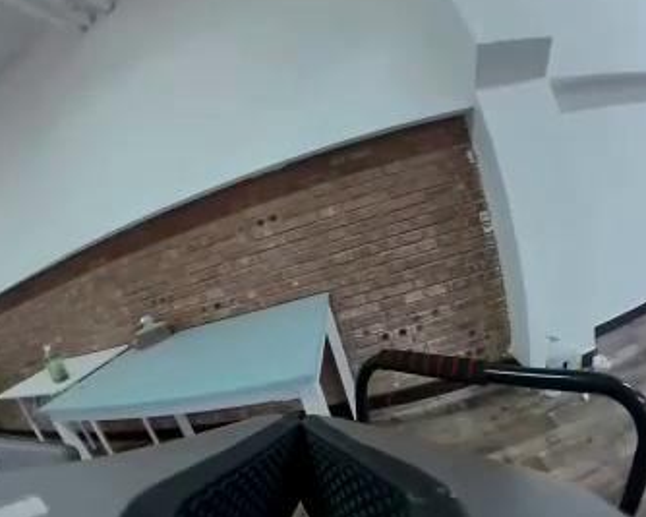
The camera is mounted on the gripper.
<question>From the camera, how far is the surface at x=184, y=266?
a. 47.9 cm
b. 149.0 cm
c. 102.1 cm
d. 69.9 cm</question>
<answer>b</answer>
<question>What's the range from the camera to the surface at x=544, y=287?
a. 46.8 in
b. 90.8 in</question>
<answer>a</answer>
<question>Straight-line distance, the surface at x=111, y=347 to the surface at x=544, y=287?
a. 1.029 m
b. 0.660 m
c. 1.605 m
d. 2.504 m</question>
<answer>d</answer>
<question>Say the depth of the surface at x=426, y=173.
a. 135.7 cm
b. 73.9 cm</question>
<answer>a</answer>
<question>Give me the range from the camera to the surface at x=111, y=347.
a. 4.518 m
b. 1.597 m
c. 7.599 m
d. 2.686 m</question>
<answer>b</answer>
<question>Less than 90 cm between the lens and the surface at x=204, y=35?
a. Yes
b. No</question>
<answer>b</answer>
